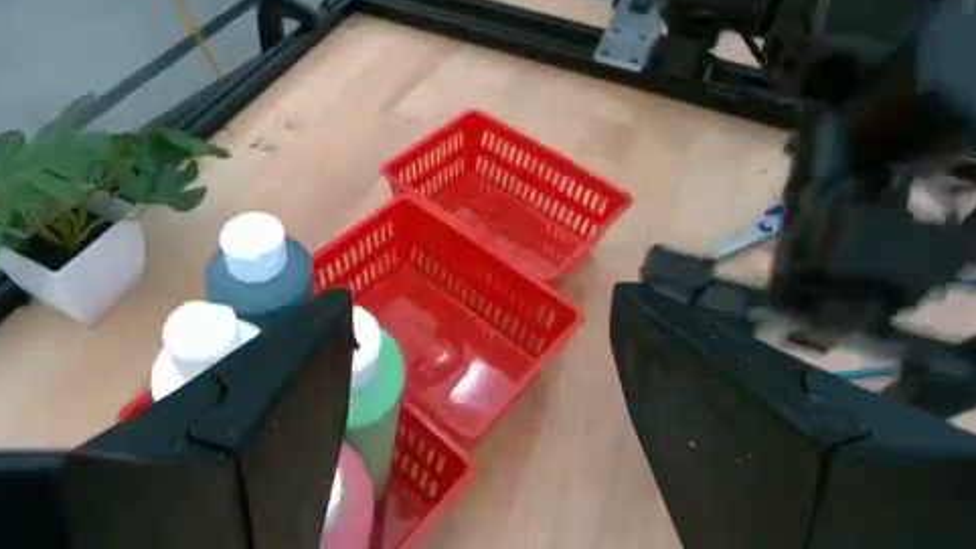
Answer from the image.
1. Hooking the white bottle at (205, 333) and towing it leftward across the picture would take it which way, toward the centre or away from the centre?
Away from the centre
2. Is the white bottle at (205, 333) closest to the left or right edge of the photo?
Left
